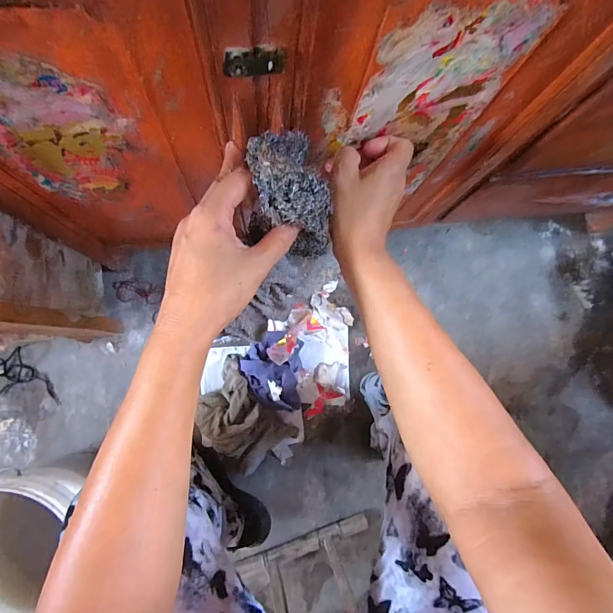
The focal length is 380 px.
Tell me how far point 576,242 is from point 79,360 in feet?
3.75

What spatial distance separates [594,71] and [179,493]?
472mm

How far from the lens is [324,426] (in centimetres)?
79.9

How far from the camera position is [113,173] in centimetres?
39.4

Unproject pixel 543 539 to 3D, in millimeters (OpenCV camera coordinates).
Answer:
(149, 147, 239)

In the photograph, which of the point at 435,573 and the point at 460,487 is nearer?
the point at 460,487

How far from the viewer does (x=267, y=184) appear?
0.29 metres

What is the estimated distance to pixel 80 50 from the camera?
0.809ft

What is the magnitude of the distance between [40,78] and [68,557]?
319 millimetres

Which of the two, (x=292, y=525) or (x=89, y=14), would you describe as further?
(x=292, y=525)

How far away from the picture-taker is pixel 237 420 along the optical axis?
770 millimetres

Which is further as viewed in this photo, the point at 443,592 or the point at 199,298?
the point at 443,592

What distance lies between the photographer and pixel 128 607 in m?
0.23

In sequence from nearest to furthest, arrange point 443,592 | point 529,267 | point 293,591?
point 443,592 → point 293,591 → point 529,267

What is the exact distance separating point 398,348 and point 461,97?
0.22 meters

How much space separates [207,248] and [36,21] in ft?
0.52

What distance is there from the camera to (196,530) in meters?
0.34

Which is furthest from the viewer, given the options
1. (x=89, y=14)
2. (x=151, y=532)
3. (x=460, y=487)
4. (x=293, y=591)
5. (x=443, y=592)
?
(x=293, y=591)

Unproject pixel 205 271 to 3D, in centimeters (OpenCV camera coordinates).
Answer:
(-7.2, -2.4, 27.0)

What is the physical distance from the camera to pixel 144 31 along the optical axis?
0.24 m

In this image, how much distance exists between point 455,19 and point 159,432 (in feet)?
1.11

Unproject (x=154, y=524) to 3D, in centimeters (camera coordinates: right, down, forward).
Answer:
(-10.3, 14.8, 25.1)

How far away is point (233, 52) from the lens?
25.1 cm
